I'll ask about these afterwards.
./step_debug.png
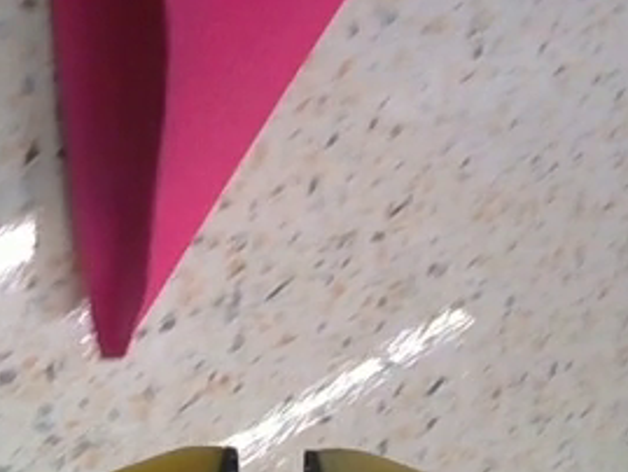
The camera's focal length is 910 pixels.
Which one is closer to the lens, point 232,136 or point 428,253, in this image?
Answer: Point 232,136.
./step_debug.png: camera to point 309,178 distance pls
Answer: 15.5 centimeters.
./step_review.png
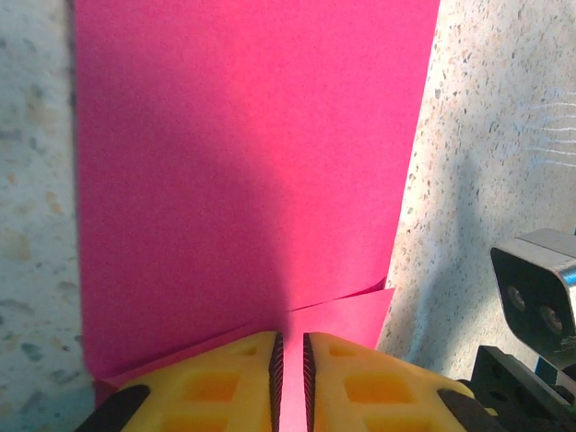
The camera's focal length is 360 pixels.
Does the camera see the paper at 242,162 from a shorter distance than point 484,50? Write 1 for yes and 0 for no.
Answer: 1
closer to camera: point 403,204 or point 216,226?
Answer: Point 216,226.
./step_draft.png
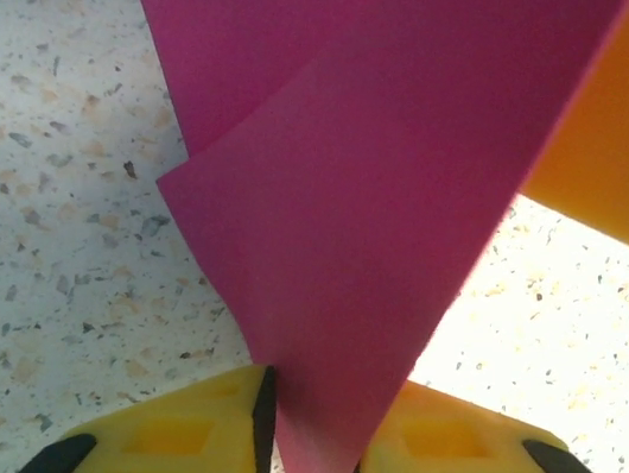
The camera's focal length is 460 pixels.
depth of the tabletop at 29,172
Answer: 8.6 centimeters.
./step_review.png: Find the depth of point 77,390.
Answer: 6.2 centimeters.
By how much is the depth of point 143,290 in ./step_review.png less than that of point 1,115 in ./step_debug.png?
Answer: 4.6 centimeters.
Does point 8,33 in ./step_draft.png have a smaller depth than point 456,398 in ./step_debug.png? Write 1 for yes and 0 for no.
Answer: 1
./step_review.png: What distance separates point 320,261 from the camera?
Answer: 10.1 centimeters.
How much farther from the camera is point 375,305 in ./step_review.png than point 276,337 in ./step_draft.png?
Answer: 4.2 centimeters.
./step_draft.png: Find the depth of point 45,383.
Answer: 9.1 centimeters.
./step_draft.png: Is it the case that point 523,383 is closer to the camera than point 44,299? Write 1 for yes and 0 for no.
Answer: 0
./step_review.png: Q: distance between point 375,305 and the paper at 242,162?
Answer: 7.9 centimeters.
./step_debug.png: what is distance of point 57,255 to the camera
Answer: 12.5 centimeters.
